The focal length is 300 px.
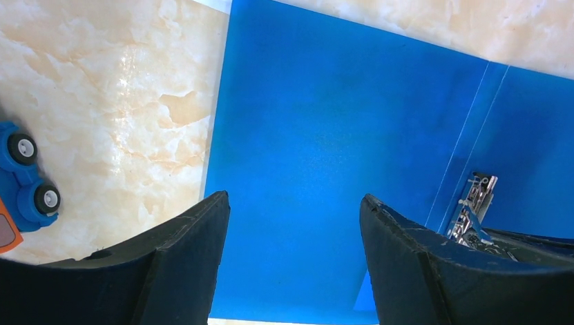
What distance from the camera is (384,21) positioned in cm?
25.4

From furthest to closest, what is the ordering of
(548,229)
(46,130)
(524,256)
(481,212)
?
(548,229), (481,212), (46,130), (524,256)

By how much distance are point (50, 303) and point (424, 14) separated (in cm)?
30.0

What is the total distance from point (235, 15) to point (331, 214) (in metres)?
0.21

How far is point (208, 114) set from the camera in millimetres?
267

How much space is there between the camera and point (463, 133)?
293 millimetres

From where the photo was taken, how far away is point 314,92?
0.881 feet

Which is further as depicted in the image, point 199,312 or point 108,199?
point 108,199

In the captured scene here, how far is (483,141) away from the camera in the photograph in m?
0.30

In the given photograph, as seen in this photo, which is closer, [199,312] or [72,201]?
[199,312]

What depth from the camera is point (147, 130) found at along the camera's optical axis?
0.27 meters

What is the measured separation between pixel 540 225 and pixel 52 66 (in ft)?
1.70

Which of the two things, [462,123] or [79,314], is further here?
[462,123]

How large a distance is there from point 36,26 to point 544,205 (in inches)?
20.46

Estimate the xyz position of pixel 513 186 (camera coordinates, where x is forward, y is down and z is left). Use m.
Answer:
(0.318, 0.026, -0.247)

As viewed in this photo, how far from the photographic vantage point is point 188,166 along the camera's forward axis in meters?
0.28

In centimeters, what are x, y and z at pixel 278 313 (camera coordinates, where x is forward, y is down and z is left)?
(34.6, 17.6, 1.0)

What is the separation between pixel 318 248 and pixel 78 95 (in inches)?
10.52

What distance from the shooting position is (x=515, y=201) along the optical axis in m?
0.32

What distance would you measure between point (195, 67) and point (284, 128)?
0.304 ft

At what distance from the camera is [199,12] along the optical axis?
24.0 centimetres

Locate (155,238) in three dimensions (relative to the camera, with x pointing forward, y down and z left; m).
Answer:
(0.090, 0.023, 0.039)

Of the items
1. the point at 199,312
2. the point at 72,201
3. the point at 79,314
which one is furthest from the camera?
the point at 72,201
